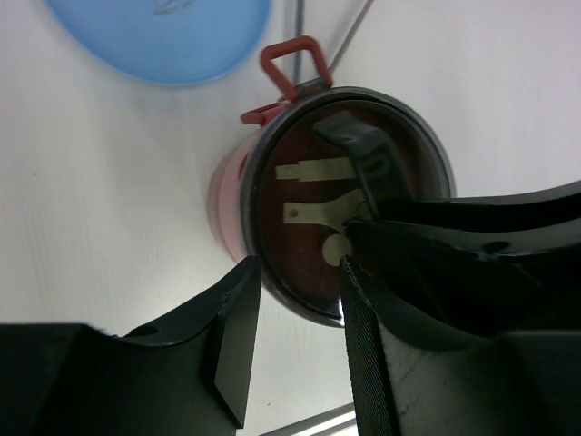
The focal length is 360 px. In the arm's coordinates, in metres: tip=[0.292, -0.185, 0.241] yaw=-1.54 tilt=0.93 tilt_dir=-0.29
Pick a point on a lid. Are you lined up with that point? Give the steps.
Lid: pixel (172, 43)
Spot straight below the gripper: (262, 252)
Offset right in the image ~ -0.039 m
Offset up in the image ~ 0.183 m
Image right, in the arm's axes = (cos(yaw), sin(yaw)) = (cos(-1.54), sin(-1.54)) = (0.031, -1.000)
Image up, in the arm's axes = (-sin(yaw), cos(yaw)) = (1.000, 0.031)
Move = offset right * image right + offset up * image up = -0.039 * (0.031, -1.000) + 0.183 * (1.000, 0.031) = (0.182, 0.045) m
Target = tip + move = (0.292, -0.185) + (0.182, 0.045) = (0.474, -0.140) m
Length of the move = sqrt(0.182**2 + 0.045**2) = 0.187 m
Lined up (within 0.02 m)? 0.187 >= 0.02, so no
